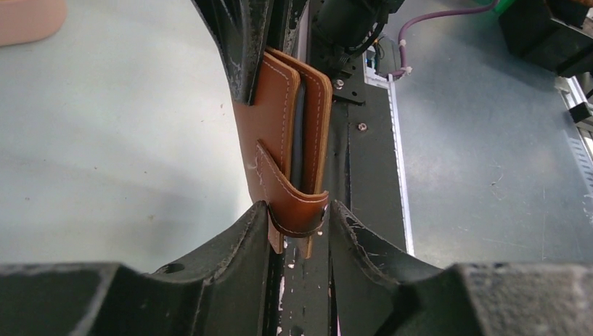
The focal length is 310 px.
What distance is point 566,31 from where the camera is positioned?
489 mm

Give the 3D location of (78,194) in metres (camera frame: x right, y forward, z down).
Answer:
(-0.152, 0.217, 0.018)

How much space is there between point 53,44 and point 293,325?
0.30 metres

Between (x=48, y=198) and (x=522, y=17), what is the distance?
70.7 cm

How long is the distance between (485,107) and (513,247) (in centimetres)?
20.8

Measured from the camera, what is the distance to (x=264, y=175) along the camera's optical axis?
0.497ft

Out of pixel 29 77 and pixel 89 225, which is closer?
pixel 89 225

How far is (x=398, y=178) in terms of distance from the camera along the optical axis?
0.32m

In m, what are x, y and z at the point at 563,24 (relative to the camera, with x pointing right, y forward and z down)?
(0.418, 0.479, -0.225)

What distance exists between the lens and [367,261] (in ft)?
0.25

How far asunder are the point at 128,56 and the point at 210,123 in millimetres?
95

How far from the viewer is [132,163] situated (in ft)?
0.79

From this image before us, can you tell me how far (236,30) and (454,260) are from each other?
289 mm

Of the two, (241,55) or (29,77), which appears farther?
(29,77)

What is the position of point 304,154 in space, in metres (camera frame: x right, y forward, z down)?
(0.004, 0.136, -0.006)

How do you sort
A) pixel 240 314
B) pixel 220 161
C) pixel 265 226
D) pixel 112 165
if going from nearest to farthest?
1. pixel 240 314
2. pixel 265 226
3. pixel 112 165
4. pixel 220 161

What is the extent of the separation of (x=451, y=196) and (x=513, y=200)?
10.2cm

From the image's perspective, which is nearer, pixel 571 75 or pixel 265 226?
pixel 265 226

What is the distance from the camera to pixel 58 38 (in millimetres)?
262

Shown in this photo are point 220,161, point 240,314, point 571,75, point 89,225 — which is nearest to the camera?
point 240,314

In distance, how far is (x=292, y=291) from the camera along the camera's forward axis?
0.781ft

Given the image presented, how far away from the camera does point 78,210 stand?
213mm

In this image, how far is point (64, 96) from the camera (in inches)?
9.58
